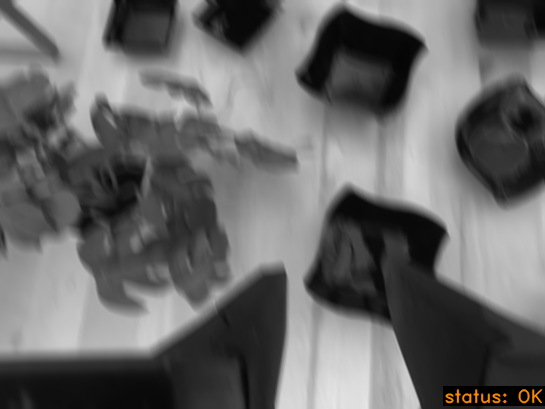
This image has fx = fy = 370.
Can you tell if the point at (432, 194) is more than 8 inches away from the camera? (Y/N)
Y
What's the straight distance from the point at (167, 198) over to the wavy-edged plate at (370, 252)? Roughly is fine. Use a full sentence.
A string stretched from the point at (167, 198) to the wavy-edged plate at (370, 252) would measure 6 inches.
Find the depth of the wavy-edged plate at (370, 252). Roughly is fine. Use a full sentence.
The range from the camera to the wavy-edged plate at (370, 252) is 12 inches.
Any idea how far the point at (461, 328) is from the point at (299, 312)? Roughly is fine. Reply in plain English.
Straight-line distance, the point at (461, 328) to the point at (299, 312): 9 inches.
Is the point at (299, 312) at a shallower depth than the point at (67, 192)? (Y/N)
N
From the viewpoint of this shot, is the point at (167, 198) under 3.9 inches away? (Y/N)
N
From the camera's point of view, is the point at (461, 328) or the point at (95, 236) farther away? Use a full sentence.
Seen from the camera, of the point at (95, 236) and the point at (461, 328) the further one is the point at (95, 236).
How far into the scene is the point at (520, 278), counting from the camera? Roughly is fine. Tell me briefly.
The scene depth at the point at (520, 278) is 11 inches.
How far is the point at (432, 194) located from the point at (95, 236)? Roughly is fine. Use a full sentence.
Between the point at (432, 194) and the point at (95, 236), the distance is 10 inches.
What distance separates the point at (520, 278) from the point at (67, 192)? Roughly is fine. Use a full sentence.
Taking depth into account, the point at (520, 278) and the point at (67, 192) are 13 inches apart.
